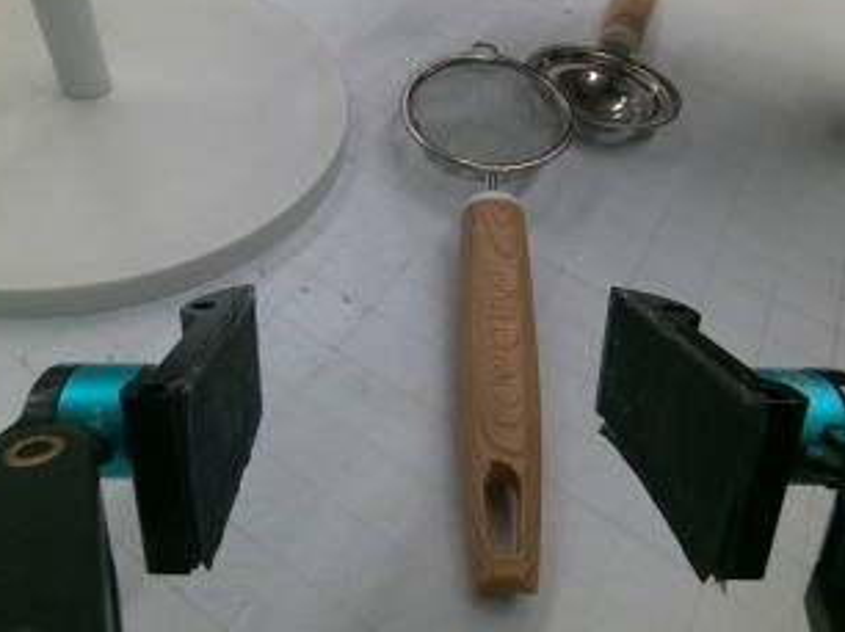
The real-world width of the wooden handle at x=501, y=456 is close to 0.9 in.
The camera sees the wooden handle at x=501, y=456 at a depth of 6.0 in.
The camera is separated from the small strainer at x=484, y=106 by 10.8 in.
